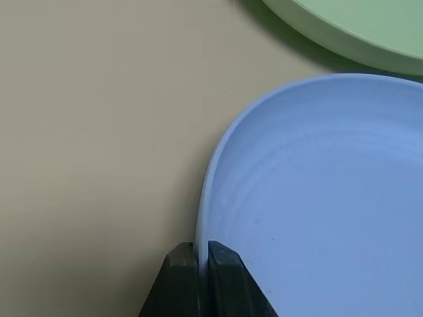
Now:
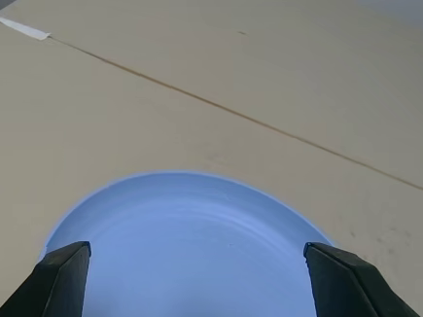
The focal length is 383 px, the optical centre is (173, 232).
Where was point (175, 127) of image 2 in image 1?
out of view
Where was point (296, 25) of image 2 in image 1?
out of view
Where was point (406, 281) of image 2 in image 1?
out of view
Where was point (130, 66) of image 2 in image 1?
out of view
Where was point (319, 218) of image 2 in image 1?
out of view
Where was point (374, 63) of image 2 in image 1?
out of view
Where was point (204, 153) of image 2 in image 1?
out of view
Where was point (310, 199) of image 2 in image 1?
out of view
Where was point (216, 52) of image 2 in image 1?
out of view
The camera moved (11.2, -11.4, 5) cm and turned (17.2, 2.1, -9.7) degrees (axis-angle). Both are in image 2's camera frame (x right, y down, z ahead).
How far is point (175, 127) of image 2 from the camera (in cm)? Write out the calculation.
In image 1: out of view, so can't triangulate
Depth ≈ 33.6 cm
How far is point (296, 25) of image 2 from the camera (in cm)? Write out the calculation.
In image 1: out of view, so can't triangulate
Depth ≈ 57.6 cm
